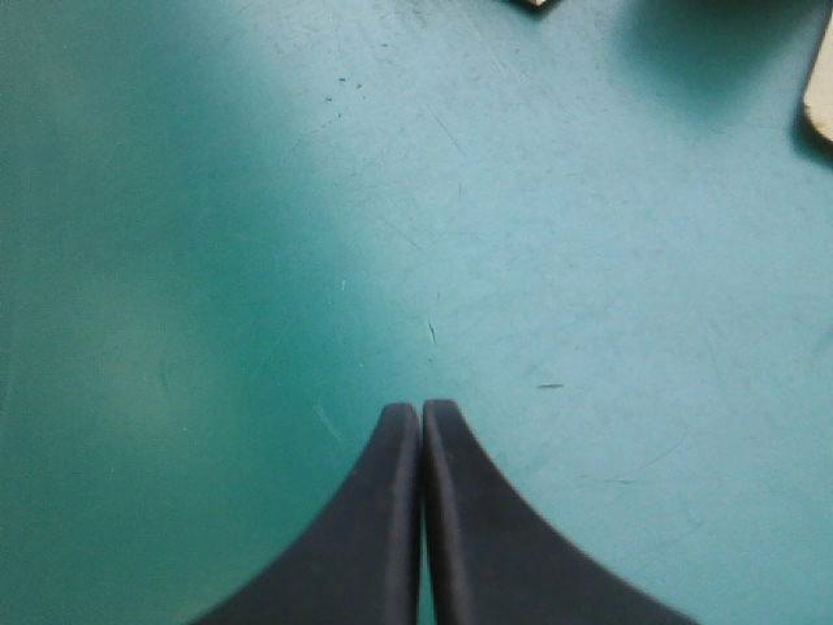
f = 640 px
Side offset from my fingertips to the lid at (820, 106) in centimeters? No need to be exact.
Answer:
18 to the right
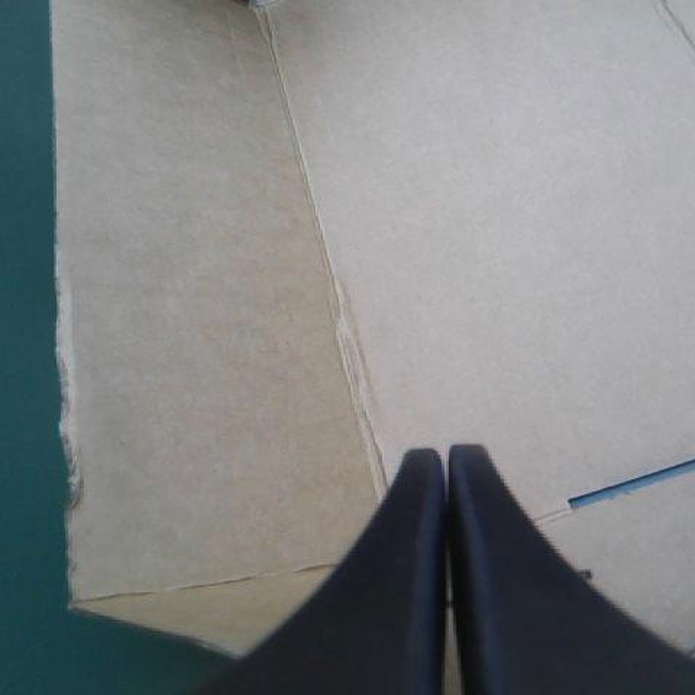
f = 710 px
Side offset from my fingertips to the box at (558, 217) in centimeters? No need to be exact.
Answer:
5 to the right
